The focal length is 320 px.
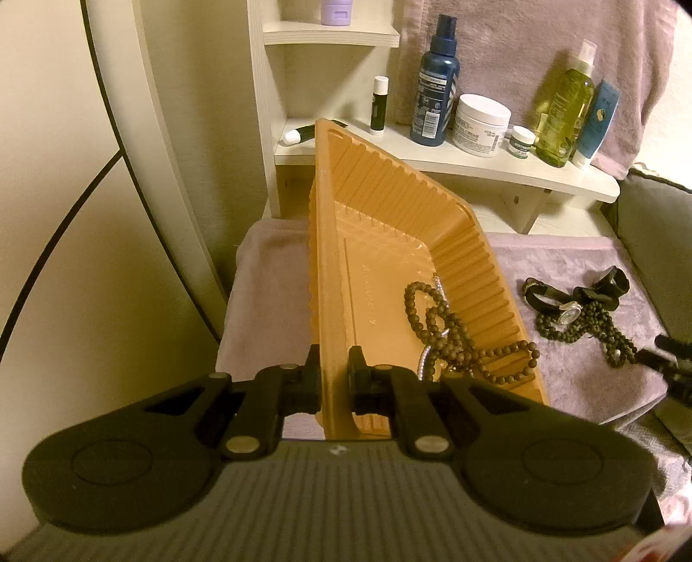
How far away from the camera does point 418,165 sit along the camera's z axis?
1.069 ft

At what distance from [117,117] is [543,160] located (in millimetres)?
562

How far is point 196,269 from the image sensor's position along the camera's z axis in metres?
0.56

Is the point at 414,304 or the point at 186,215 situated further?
the point at 186,215

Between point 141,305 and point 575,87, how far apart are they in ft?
2.20

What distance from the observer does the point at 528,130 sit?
13.05 inches

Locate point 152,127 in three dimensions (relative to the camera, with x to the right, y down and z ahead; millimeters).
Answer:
(-236, -191, 329)

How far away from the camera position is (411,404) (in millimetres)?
74

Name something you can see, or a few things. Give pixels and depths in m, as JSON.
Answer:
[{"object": "orange plastic tray", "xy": [389, 225], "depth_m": 0.344}, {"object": "white cream jar", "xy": [482, 126], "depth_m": 0.303}, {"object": "white shelf", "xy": [476, 167], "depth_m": 0.322}, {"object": "blue spray bottle", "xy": [435, 82], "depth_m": 0.278}, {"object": "green bottle", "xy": [565, 113], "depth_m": 0.288}]

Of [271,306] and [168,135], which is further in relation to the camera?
[168,135]

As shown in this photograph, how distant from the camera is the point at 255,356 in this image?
0.28 meters

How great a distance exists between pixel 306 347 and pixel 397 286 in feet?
0.33

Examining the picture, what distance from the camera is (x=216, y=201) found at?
1.631 ft

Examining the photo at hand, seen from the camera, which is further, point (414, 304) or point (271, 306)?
point (271, 306)

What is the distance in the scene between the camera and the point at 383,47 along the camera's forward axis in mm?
300

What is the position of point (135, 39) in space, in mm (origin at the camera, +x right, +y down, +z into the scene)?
(-228, -268, 234)

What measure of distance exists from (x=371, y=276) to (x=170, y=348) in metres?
0.44

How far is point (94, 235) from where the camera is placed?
0.31 metres
